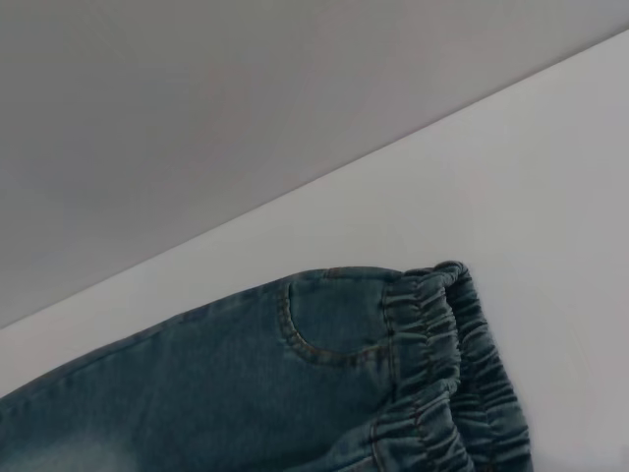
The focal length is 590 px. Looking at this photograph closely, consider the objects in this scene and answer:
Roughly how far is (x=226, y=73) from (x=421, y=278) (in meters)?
0.19

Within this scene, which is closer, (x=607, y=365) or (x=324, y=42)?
(x=607, y=365)

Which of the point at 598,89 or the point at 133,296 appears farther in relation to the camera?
the point at 133,296

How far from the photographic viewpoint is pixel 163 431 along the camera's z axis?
411 millimetres

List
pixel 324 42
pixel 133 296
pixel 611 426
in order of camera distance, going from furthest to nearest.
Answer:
pixel 133 296, pixel 324 42, pixel 611 426

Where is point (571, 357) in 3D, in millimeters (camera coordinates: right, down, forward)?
(131, 64, 314)

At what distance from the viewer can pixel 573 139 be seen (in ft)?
1.30

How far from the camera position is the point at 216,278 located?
491 mm

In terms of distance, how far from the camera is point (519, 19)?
0.41 metres

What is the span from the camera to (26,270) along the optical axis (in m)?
0.54

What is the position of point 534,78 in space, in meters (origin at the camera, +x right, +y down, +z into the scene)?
(0.158, -0.117, 0.446)

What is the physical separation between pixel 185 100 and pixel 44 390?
0.28 metres

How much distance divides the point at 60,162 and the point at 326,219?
0.662 feet

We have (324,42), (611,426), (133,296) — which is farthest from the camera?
(133,296)

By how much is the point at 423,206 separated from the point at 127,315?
0.902 ft

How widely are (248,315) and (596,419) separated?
0.23m

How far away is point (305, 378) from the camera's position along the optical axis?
1.239 feet

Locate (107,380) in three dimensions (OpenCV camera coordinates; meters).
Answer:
(-0.167, 0.113, 0.468)

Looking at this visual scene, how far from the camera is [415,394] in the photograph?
32.0cm

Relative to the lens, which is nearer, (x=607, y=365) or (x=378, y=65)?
(x=607, y=365)

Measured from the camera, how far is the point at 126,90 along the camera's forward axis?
398 millimetres

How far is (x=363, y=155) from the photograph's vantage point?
489 millimetres

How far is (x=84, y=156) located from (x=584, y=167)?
0.34 metres
